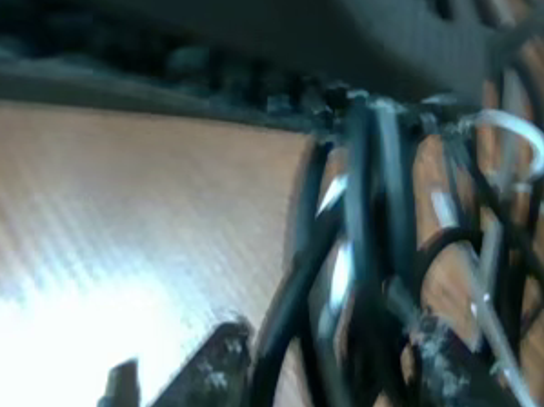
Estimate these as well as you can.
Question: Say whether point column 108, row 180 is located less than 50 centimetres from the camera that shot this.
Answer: Yep

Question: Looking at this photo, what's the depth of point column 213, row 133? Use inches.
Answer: Approx. 11.3 inches

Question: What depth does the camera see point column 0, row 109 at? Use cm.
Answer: Approx. 30.3 centimetres

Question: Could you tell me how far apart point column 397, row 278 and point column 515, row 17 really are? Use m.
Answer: Approx. 0.235 metres

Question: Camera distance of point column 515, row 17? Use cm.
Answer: Approx. 27.5 centimetres

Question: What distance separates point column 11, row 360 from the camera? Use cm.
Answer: Approx. 28.9 centimetres

